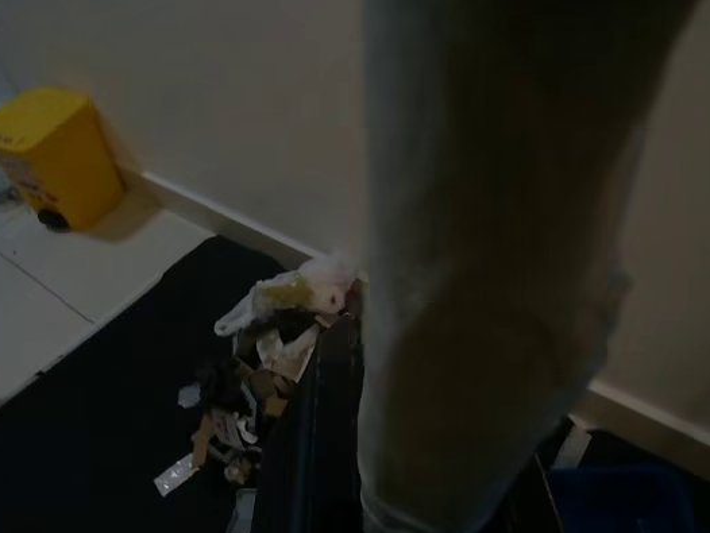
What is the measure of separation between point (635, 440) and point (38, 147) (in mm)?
1254

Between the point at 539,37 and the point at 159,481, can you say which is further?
the point at 159,481

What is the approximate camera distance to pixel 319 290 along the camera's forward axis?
0.946 meters

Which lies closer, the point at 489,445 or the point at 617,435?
the point at 489,445

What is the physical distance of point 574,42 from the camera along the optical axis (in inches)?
1.71

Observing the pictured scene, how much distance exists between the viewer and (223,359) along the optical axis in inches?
39.85

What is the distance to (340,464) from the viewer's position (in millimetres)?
67

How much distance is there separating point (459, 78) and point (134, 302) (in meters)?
1.175

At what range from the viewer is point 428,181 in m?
0.052

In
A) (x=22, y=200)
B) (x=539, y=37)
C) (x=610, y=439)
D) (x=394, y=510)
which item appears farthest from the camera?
(x=22, y=200)

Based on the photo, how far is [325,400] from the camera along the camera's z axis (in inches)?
2.93

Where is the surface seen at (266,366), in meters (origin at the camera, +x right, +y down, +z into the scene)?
(-0.154, 0.174, 0.947)

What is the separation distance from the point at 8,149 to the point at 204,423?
2.400 feet

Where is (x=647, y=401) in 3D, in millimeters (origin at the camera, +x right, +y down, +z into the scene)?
(428, 198, 791)

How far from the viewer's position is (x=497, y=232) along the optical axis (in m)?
0.051

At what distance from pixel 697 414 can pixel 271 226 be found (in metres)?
0.789

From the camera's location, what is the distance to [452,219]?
0.169ft

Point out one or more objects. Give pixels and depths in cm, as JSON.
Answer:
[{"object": "pale handle", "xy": [483, 294], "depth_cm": 5.4}]
